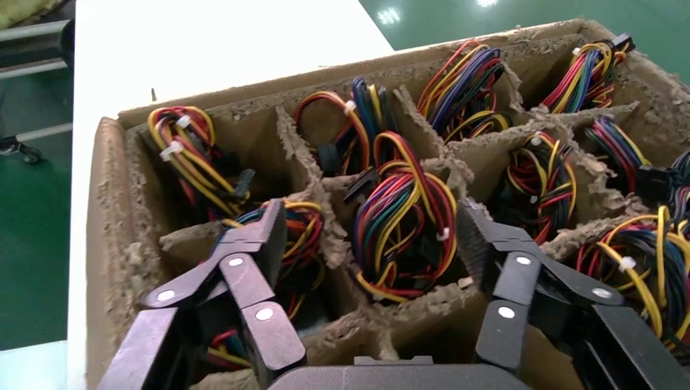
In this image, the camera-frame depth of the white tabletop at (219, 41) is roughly sixty-seven centimetres.
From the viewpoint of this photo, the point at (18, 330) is one hundred seven centimetres away.
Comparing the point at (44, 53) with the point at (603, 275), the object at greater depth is the point at (44, 53).
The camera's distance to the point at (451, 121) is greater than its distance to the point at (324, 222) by eight centimetres.
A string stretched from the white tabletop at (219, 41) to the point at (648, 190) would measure seventy centimetres.
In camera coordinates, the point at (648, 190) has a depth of twenty-one centimetres.
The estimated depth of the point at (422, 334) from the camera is twenty centimetres.
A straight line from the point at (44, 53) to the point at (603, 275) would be one hundred forty-two centimetres long.
